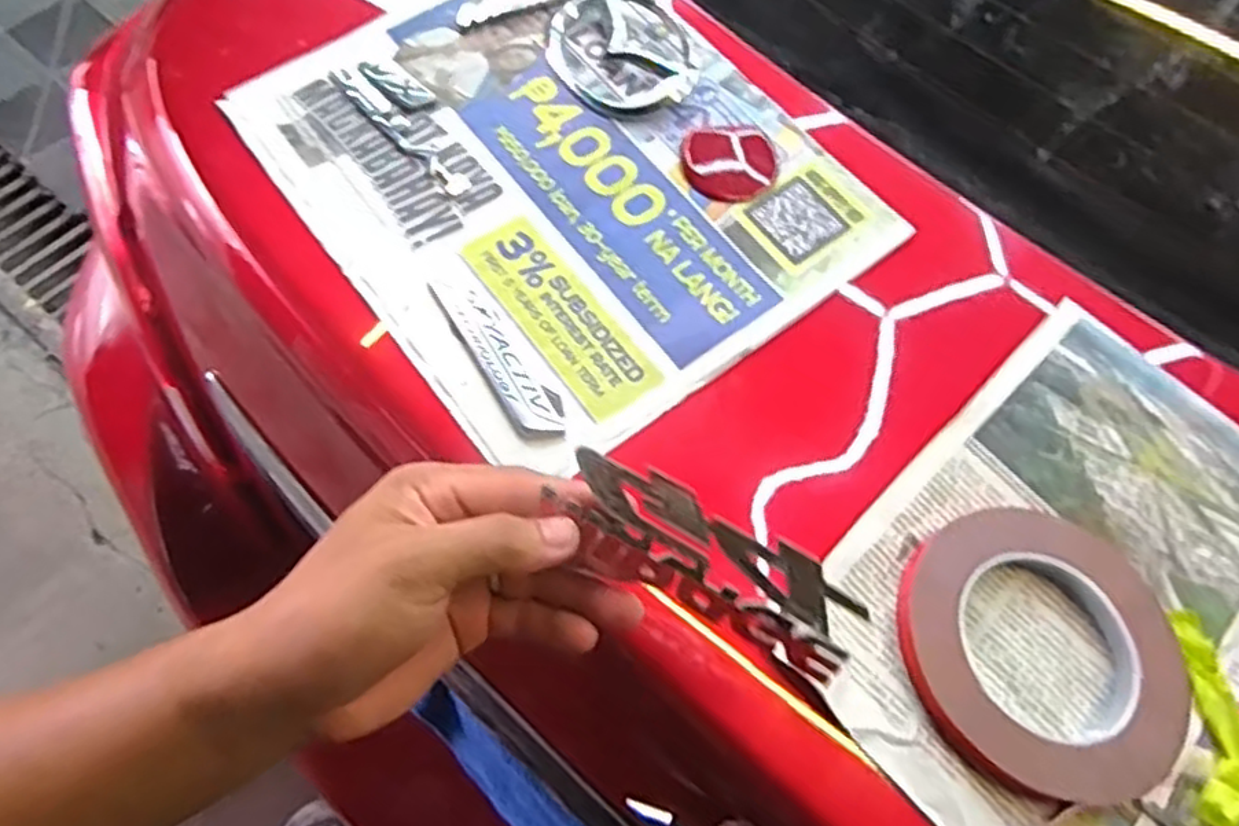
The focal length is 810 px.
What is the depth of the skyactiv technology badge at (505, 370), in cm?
41.8
